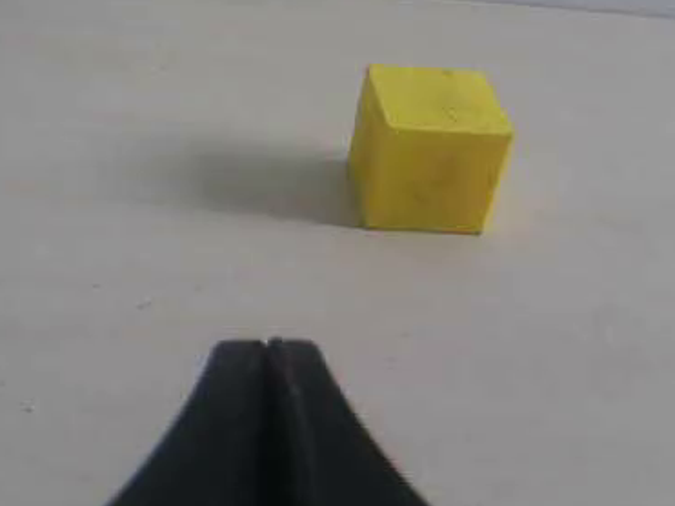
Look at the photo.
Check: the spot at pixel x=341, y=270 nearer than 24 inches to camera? Yes
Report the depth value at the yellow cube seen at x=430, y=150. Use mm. 402
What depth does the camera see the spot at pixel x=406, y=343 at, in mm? 376
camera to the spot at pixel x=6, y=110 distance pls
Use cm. 46.6
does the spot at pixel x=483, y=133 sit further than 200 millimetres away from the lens Yes
